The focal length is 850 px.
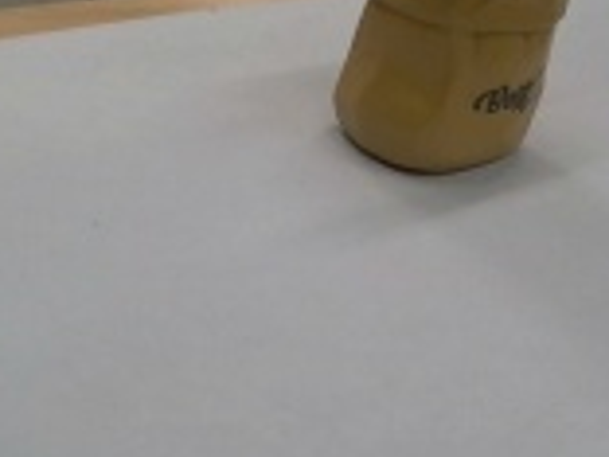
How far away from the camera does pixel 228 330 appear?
9.65 inches

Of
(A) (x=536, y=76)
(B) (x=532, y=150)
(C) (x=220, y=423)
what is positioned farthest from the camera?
(B) (x=532, y=150)

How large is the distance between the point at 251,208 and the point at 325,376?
0.09 m

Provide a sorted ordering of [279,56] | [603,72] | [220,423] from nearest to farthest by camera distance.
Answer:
[220,423], [279,56], [603,72]

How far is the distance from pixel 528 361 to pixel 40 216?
16.4cm

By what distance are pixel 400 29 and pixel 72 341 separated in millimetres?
170

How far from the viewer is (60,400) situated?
212 mm

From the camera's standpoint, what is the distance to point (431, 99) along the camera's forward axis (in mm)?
323

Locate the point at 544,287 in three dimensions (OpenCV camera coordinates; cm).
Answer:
(7.9, 1.9, 28.5)

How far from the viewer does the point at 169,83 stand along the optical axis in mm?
392

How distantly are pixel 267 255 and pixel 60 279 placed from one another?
0.07 meters

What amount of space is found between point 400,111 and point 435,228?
5.0 cm

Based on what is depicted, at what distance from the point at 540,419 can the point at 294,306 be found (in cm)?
7.7

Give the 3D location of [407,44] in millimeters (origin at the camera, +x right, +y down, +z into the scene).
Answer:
(38, -68, 321)

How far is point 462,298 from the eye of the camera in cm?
27.4

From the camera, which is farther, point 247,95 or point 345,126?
point 247,95

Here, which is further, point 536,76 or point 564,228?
point 536,76

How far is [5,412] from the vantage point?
0.21 m

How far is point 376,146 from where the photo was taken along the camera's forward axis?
0.34 metres

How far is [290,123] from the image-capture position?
371mm

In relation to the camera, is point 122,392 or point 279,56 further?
point 279,56

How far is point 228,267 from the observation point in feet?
0.89

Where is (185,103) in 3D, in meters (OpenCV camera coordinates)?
(-0.053, -0.055, 0.374)
